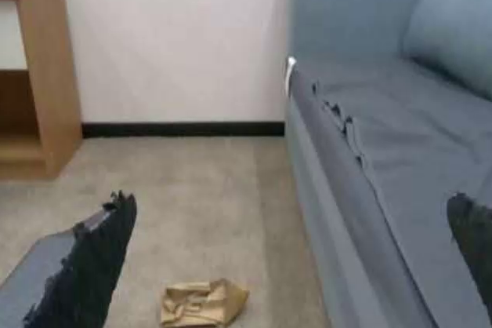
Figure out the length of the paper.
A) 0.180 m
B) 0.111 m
A
